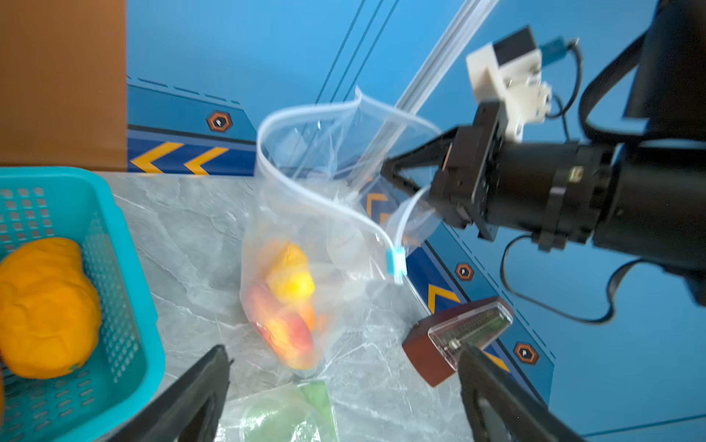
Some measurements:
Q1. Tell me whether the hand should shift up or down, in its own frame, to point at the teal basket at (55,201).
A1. Down

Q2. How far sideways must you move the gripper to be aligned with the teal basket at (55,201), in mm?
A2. Left by 331 mm

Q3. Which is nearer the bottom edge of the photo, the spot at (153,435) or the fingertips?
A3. The spot at (153,435)

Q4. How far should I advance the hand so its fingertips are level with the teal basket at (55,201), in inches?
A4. ~7.7 in

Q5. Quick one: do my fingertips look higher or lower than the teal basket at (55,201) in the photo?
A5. Lower

